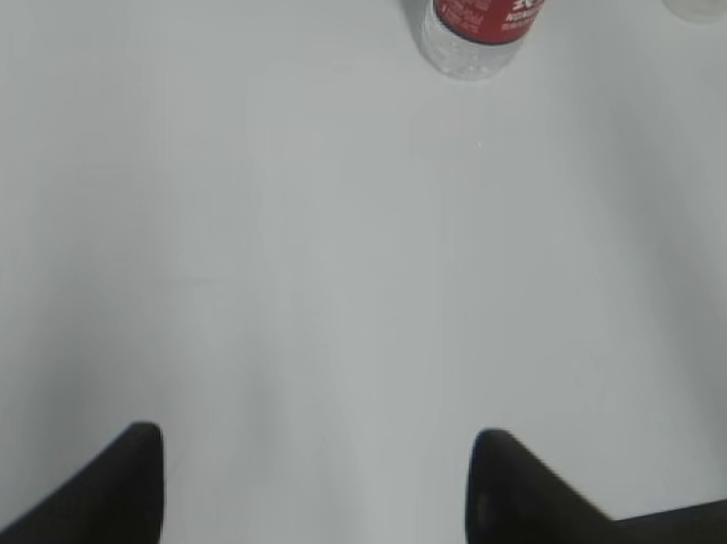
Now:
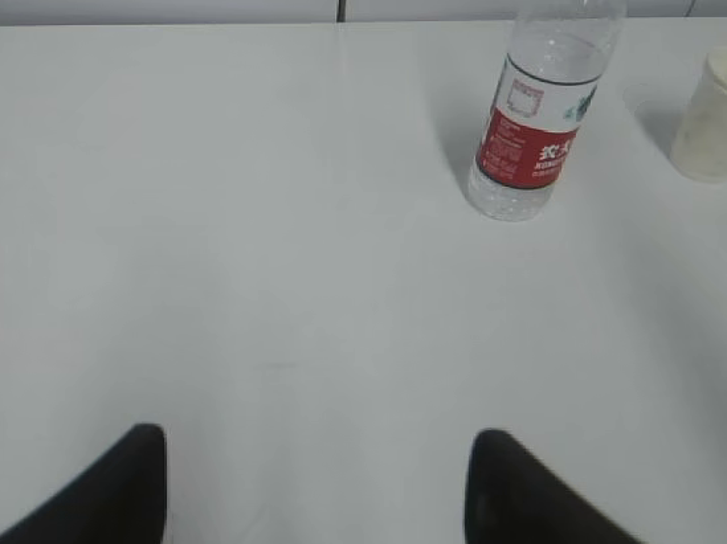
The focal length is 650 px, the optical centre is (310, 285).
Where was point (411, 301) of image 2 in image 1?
[352, 192]
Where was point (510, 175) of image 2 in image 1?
[475, 27]
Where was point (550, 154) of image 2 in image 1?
[526, 2]
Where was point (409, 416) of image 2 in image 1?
[349, 337]
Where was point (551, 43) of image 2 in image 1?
out of view
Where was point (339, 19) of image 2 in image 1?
out of view
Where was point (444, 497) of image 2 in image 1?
[385, 429]
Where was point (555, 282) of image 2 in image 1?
[517, 162]
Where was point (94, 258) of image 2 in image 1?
out of view
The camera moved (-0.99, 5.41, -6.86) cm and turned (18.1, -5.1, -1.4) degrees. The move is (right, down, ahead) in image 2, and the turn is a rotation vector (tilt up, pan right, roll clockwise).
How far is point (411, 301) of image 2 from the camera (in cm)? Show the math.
Same point in image 1: (352, 192)
Lens distortion: small
Corrected for the turn = (352, 192) rotated by (-18.1, 5.1, 1.4) degrees = (411, 401)
Shift in y = 401 − 301 = 100 px
Pixels from centre = 401 − 285 = 116 px
Depth = (focal length × move down − pixels from centre × move ahead) ÷ shift = (650 × 5.41 − 116 × (-6.86)) ÷ 100 = (3516.5 − (-795.76)) ÷ 100 = 4312.26 ÷ 100 = 43.1 cm
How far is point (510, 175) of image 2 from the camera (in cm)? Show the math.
Same point in image 1: (475, 27)
Lens distortion: small
Corrected for the turn = (475, 27) rotated by (-18.1, 5.1, 1.4) degrees = (528, 246)
Shift in y = 246 − 175 = 71 px
Pixels from centre = 246 − 285 = -39 px
Depth = (focal length × move down − pixels from centre × move ahead) ÷ shift = (650 × 5.41 − (-39) × (-6.86)) ÷ 71 = (3516.5 − 267.54) ÷ 71 = 3248.96 ÷ 71 = 45.8 cm
